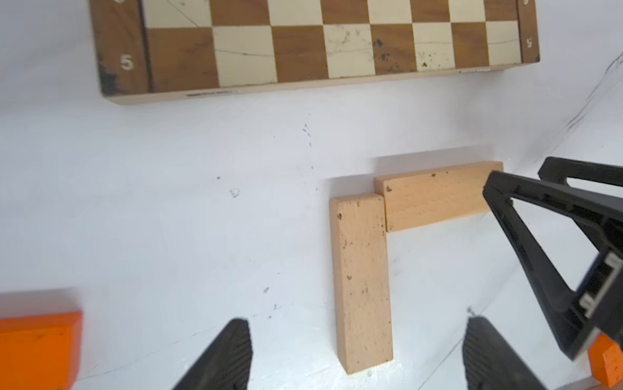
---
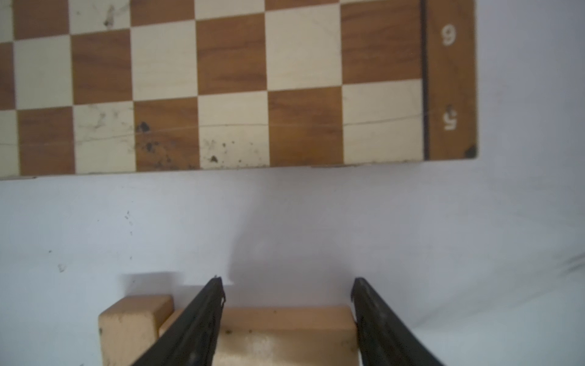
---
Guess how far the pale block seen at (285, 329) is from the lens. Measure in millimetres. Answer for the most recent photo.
90 millimetres
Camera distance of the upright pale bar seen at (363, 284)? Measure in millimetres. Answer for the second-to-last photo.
205 millimetres
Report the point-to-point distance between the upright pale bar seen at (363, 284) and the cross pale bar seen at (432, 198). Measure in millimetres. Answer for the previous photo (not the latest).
62 millimetres
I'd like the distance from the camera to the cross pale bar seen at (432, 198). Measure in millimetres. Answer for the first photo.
212 millimetres
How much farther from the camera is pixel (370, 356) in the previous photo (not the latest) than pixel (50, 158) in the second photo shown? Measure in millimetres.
128 millimetres
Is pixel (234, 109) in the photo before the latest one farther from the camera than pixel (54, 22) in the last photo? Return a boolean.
true
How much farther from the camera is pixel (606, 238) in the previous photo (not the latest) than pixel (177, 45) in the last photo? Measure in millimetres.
49 millimetres
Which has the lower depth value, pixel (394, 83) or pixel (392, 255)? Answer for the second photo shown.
pixel (394, 83)
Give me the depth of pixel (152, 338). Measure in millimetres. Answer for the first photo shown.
196 millimetres
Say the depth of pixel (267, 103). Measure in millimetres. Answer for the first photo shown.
195 millimetres
